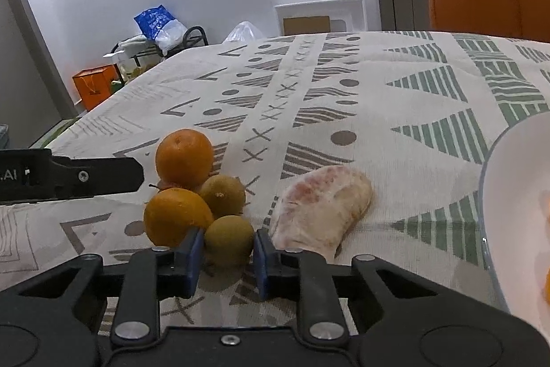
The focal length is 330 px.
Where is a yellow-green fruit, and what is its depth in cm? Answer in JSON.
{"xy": [229, 235], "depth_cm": 12.9}
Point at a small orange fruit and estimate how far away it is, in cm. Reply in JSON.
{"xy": [175, 210], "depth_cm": 16.3}
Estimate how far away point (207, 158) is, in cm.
22.4
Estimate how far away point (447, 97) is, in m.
0.232
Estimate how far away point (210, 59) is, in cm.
46.0
